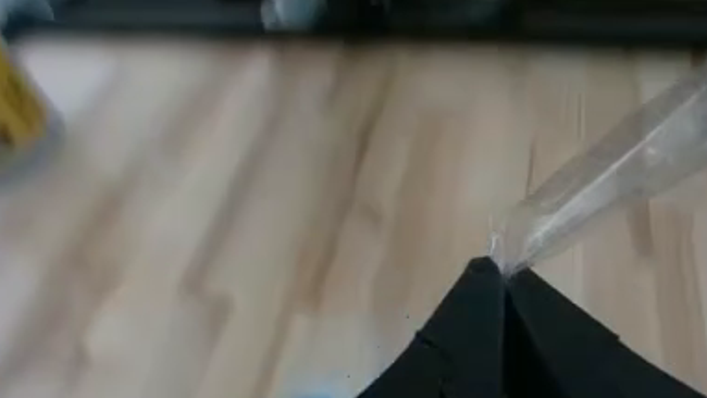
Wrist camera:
Input: From the camera, how far is pixel 115,76 in centimetres? Digits only.
Output: 60.4
Input: From the camera, how far is pixel 472,378 in centimetres? Digits only.
Output: 6.5
Input: From the camera, how far is pixel 520,186 in centimetres? Digits only.
Output: 42.2
Input: From the camera, how far is pixel 41,228 in centimetres? Digits only.
Output: 48.7
